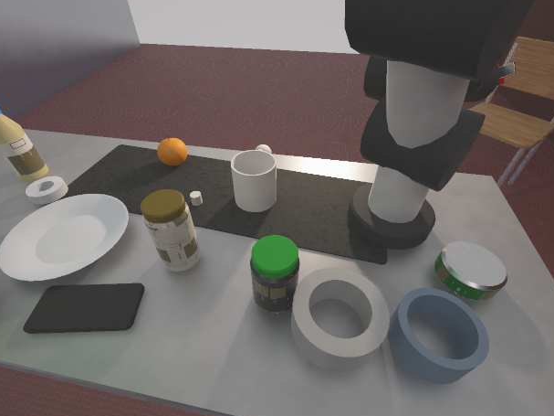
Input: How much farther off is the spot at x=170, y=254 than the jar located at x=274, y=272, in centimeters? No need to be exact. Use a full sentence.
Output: The distance from the camera to the spot at x=170, y=254 minus the distance to the jar located at x=274, y=272 comes out to 8 centimetres.
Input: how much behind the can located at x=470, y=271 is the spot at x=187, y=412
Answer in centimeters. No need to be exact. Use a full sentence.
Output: The additional distance from the camera to the spot at x=187, y=412, beyond the can located at x=470, y=271, is 65 centimetres.
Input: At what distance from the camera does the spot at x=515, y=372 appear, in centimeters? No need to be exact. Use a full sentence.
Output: From where the picture was taken, the spot at x=515, y=372 is about 34 centimetres away.
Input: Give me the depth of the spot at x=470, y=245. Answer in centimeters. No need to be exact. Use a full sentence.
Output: Looking through the camera, the spot at x=470, y=245 is about 44 centimetres away.
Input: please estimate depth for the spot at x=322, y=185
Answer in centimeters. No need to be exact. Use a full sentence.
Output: The range from the camera to the spot at x=322, y=185 is 59 centimetres.
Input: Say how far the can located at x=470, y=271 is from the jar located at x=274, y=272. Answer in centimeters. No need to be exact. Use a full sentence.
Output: The estimated distance from the jar located at x=274, y=272 to the can located at x=470, y=271 is 28 centimetres.
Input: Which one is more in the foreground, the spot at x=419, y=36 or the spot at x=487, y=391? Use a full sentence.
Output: Between the spot at x=419, y=36 and the spot at x=487, y=391, the one that comes first in depth is the spot at x=419, y=36.
